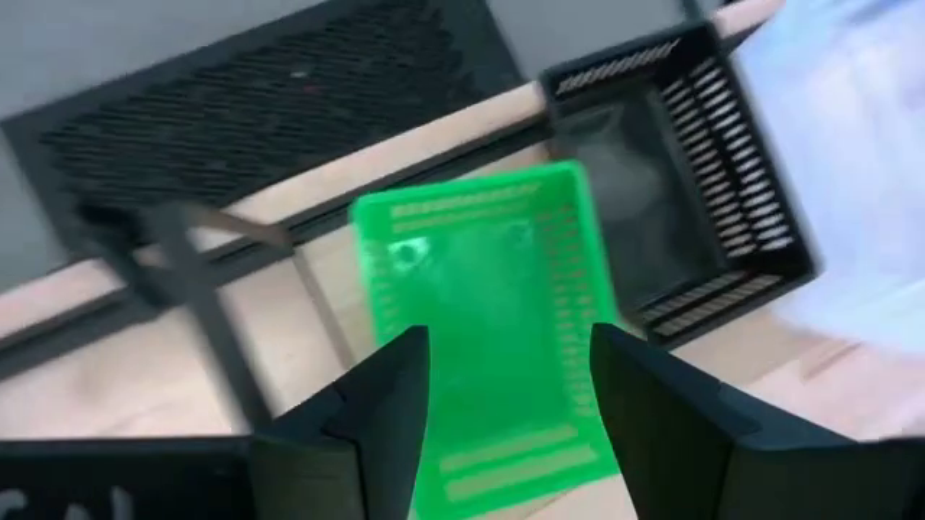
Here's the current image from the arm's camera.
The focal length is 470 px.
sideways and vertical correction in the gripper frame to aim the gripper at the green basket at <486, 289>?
0.001 m to the right; 0.053 m down.
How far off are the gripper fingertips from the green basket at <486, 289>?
0.168 m.
